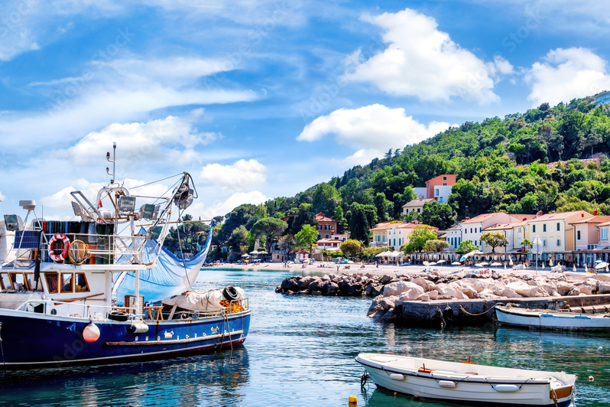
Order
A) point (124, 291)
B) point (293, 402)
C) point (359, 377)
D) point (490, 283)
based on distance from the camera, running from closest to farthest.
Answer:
point (293, 402) → point (359, 377) → point (124, 291) → point (490, 283)

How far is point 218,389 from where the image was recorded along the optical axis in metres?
19.4

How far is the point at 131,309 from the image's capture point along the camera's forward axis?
23.4 metres

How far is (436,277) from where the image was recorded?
59.4 metres

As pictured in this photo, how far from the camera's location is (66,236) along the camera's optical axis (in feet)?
73.4

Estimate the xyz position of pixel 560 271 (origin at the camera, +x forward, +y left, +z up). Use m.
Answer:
(64.45, -28.81, -7.64)

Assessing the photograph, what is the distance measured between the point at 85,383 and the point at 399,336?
57.7 feet

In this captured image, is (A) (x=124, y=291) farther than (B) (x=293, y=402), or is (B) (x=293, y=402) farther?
(A) (x=124, y=291)

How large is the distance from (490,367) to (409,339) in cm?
1220

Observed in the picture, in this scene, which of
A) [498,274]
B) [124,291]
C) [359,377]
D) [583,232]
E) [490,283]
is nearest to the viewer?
[359,377]

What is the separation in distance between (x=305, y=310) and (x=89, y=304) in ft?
84.8

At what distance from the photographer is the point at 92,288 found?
2259 cm

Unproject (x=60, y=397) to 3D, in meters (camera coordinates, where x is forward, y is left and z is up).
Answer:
(17.56, 7.66, -6.08)

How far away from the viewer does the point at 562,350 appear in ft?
90.0

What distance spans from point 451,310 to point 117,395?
78.9 ft

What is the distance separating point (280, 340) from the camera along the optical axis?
30463 millimetres

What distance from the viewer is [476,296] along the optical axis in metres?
40.1

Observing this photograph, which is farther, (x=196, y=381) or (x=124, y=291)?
(x=124, y=291)

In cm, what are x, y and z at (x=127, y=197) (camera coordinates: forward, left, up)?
(2377, 754, 24)

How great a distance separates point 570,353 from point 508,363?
16.6 ft

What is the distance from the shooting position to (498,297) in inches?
1533

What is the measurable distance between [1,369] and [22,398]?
3.93 meters

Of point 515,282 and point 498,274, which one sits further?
point 498,274
